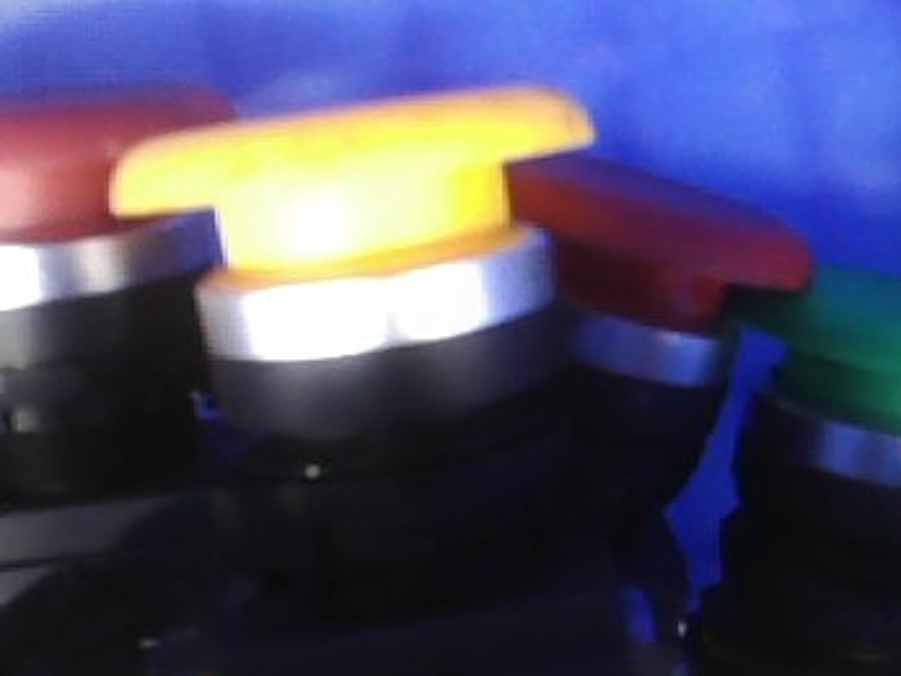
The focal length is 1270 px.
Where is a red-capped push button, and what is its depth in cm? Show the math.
Location: (16, 169)
Edges: (19, 98), (34, 240)
Size in pixels = √((34 − 19)² + (240 − 98)²) = 143 px
Physical size ≈ 1.3 cm
Distance from the camera = focal length × physical size ÷ size in pixels = 1270 × 1.3 ÷ 143 = 11.5 cm
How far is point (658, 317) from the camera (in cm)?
12.6
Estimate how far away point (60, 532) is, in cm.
11.9
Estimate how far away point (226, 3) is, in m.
0.146
